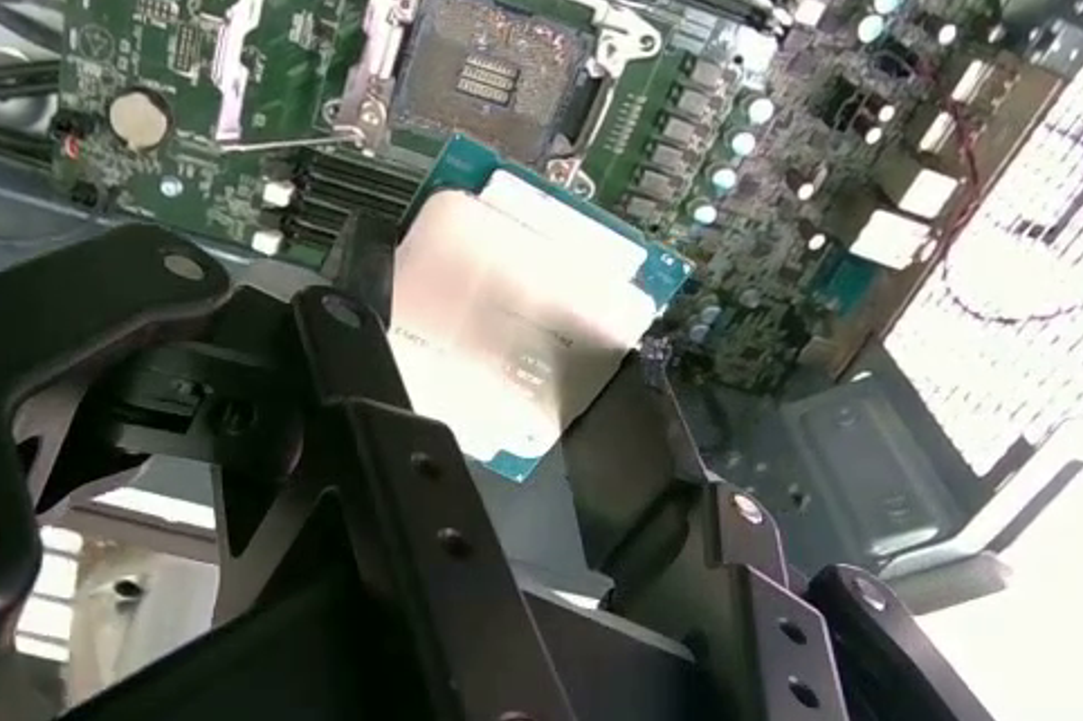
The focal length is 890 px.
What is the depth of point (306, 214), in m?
0.333
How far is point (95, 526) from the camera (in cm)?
22.5
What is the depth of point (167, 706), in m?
0.061
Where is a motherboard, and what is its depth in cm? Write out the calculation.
Position in the image: (702, 34)
Opposite edges: (57, 119), (920, 119)
Size in pixels = 920 − 57 = 863 px
Real size ≈ 30.5 cm
Distance from the camera = focal length × real size ÷ size in pixels = 890 × 30.5 ÷ 863 = 31.5 cm
